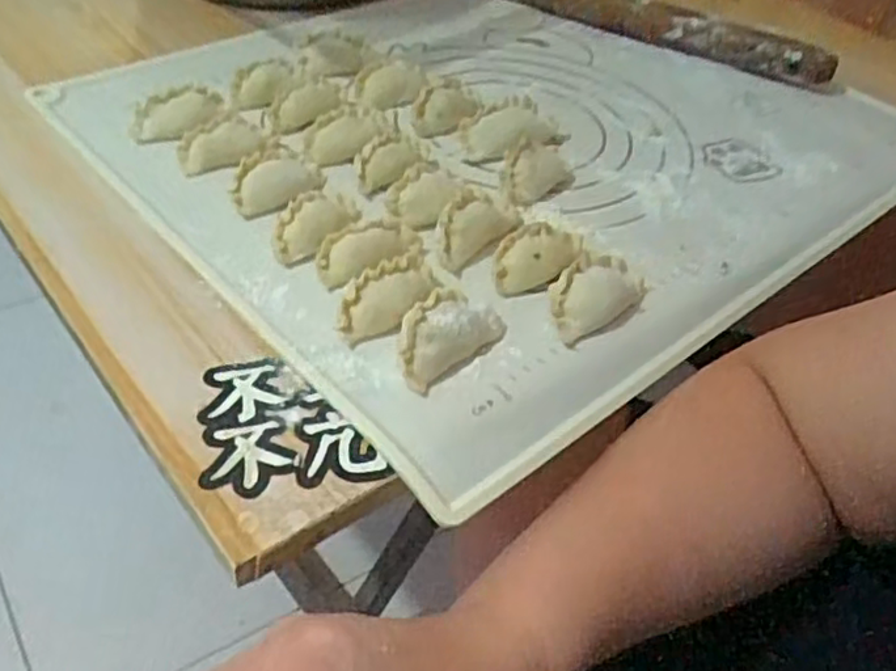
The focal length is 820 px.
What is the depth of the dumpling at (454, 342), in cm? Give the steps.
Edges: (404, 378), (495, 311)
Physical span ≈ 5.1 cm
Span in the image = √((495 - 404)² + (378 - 311)²) = 113 px
Distance from the camera = focal length · physical span / span in the image = 820 · 5.1 / 113 = 37.0 cm
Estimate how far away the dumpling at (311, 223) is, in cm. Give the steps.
Edges: (278, 260), (352, 201)
Physical span ≈ 4.9 cm
Span in the image = √((352 - 278)² + (260 - 201)²) = 95 px
Distance from the camera = focal length · physical span / span in the image = 820 · 4.9 / 95 = 42.3 cm
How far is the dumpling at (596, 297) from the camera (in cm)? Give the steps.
Edges: (557, 333), (626, 264)
Physical span ≈ 4.7 cm
Span in the image = √((626 - 557)² + (333 - 264)²) = 98 px
Distance from the camera = focal length · physical span / span in the image = 820 · 4.7 / 98 = 39.3 cm
